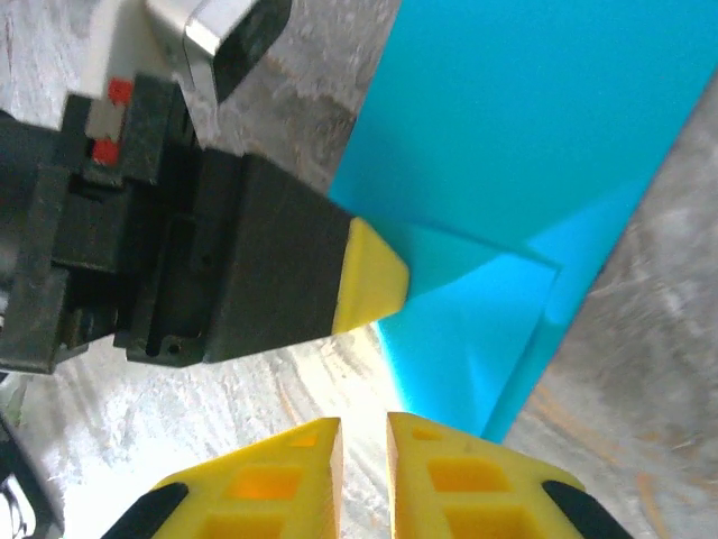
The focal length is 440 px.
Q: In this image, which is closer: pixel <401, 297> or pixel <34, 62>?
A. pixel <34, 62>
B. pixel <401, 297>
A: B
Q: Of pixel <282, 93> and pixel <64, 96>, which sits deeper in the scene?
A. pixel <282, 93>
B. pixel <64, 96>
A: B
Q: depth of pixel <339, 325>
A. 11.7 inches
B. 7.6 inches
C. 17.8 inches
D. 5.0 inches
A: D
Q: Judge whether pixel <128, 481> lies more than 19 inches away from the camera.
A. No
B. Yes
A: A
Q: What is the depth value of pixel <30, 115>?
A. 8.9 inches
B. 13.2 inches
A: B
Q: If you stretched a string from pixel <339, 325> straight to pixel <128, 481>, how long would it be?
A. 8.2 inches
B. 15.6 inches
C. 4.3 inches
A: A
